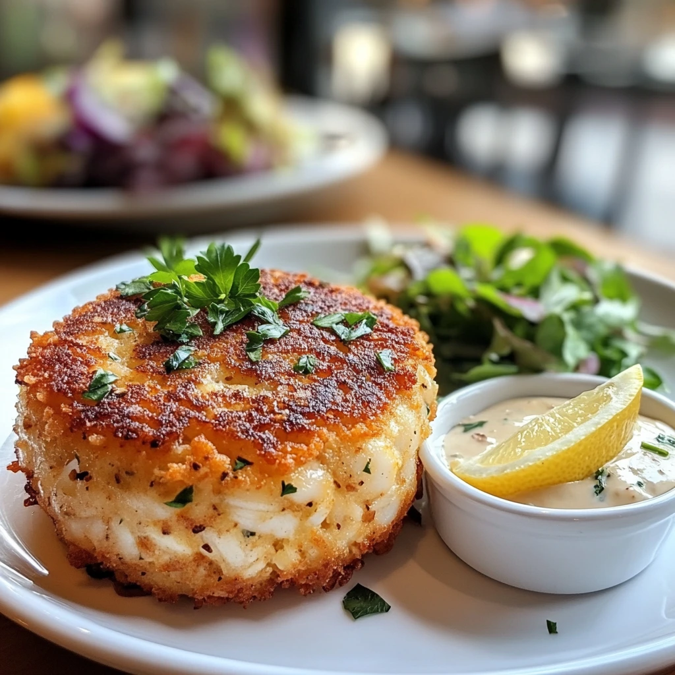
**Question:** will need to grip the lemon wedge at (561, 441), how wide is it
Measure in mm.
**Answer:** 16 mm

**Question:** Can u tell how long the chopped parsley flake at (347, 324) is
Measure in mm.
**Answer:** 15 mm

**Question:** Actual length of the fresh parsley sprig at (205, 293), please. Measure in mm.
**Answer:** 43 mm

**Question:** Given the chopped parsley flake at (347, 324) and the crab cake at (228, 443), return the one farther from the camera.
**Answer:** The chopped parsley flake

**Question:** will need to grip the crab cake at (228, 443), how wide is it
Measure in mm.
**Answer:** 85 mm

